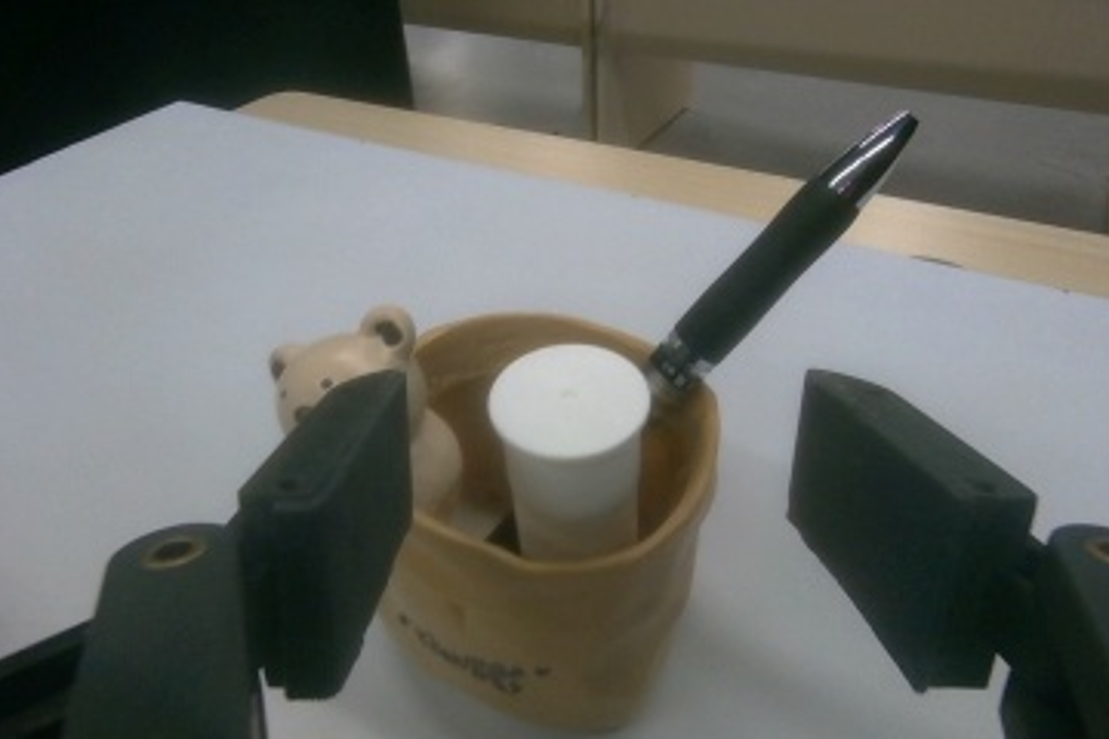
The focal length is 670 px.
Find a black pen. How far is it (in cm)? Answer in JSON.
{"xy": [777, 257], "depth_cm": 12.6}
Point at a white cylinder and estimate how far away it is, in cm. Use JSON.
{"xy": [571, 441], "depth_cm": 10.6}
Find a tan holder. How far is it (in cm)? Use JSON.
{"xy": [556, 614], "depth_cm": 12.2}
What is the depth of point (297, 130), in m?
0.466
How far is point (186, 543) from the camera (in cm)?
6.6
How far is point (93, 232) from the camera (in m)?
0.373
